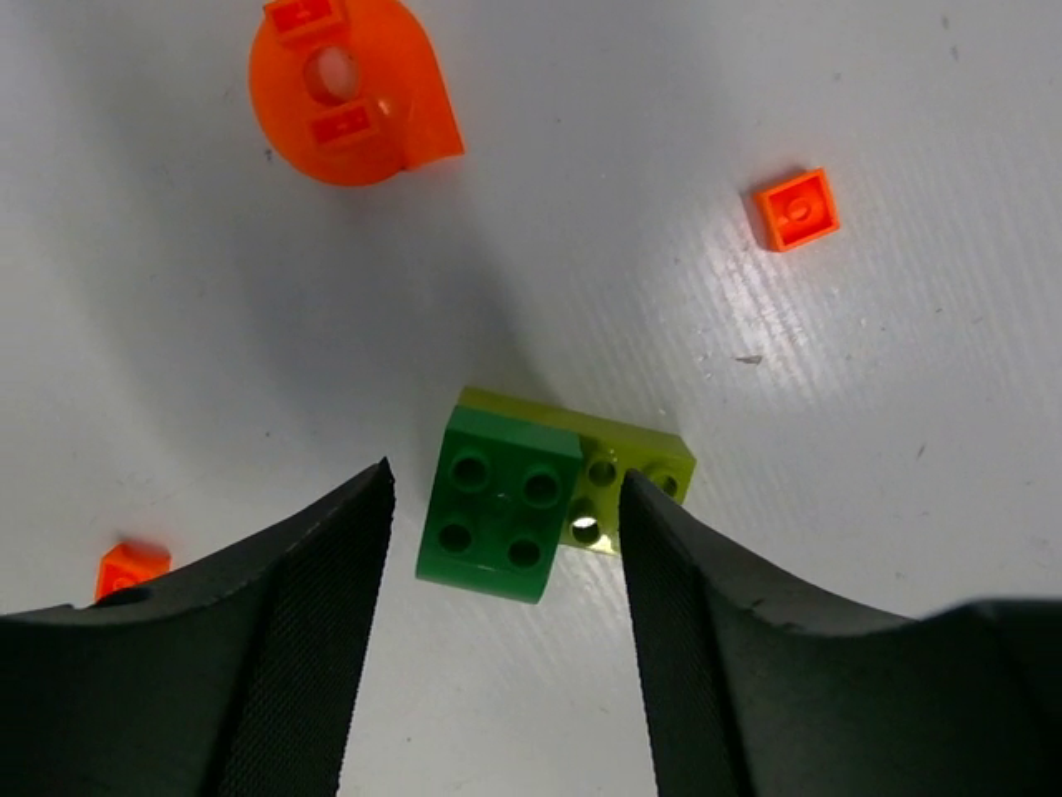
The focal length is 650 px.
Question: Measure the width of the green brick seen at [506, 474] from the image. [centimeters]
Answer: Something like 3.0 cm.

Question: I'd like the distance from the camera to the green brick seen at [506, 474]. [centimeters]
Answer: Close to 14.5 cm.

